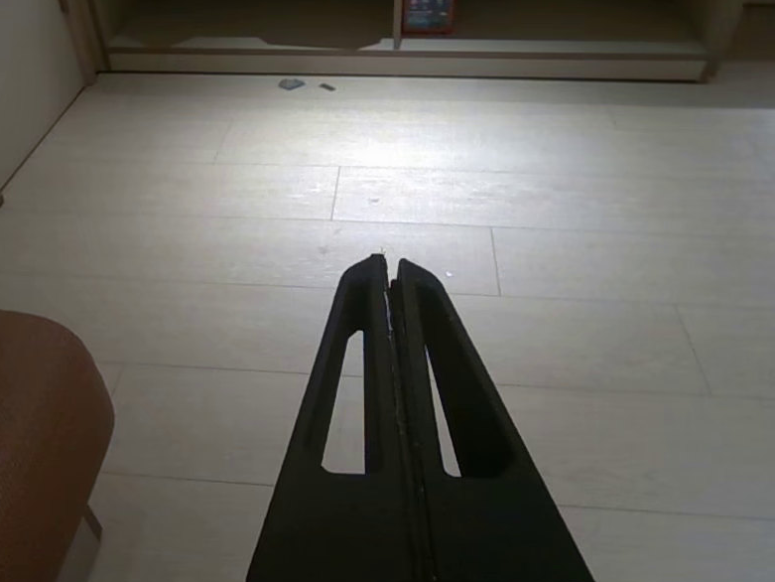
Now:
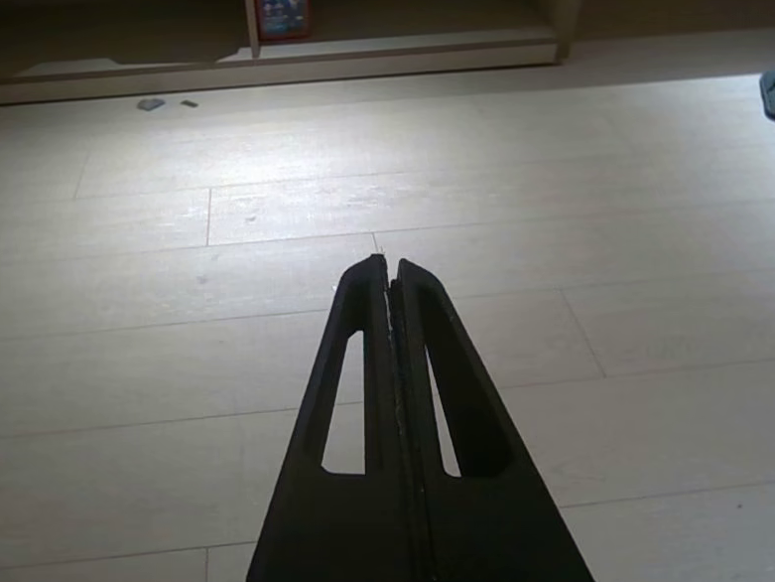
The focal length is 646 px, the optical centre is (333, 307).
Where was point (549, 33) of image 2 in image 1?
[698, 49]
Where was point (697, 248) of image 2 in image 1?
out of view
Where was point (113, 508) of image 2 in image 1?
[223, 439]
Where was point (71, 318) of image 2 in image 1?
[202, 269]
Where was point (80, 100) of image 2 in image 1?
[228, 75]
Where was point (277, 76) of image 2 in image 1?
[414, 69]
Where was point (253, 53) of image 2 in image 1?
[394, 44]
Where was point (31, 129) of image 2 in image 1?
[182, 97]
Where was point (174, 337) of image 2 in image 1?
[292, 298]
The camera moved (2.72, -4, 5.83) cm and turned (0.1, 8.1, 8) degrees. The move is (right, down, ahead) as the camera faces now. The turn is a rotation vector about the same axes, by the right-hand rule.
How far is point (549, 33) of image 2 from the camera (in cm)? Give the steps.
Match in image 1: (698, 49)
Lens distortion: small
Corrected for the turn = (698, 49) rotated by (-0.1, -8.1, -8) degrees = (550, 27)
Disparity in y = 27 − 33 = -6 px, too small to triangulate
Depth by eye ≈ 167.0 cm
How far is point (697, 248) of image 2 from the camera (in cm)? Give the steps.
Match in image 1: out of view, so can't triangulate
Depth by eye ≈ 116.5 cm
